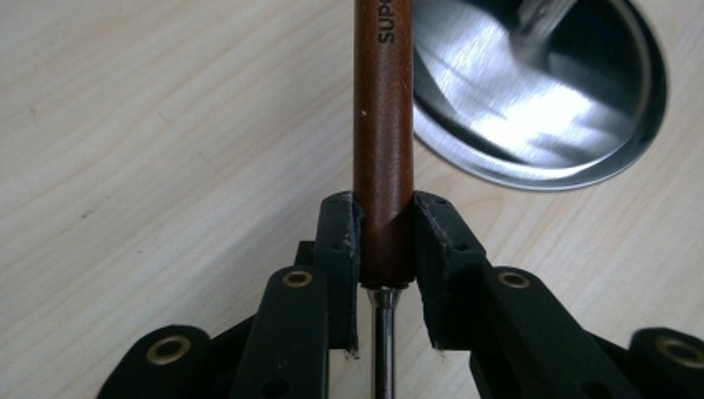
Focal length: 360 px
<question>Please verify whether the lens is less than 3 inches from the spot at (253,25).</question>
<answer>no</answer>
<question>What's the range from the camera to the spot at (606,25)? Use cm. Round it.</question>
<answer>18 centimeters</answer>
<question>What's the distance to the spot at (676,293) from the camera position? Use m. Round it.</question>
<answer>0.15 meters</answer>
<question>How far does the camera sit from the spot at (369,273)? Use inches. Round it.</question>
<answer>4 inches</answer>
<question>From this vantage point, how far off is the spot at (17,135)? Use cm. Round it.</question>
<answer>15 centimeters</answer>
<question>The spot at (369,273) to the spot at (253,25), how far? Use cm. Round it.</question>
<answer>14 centimeters</answer>
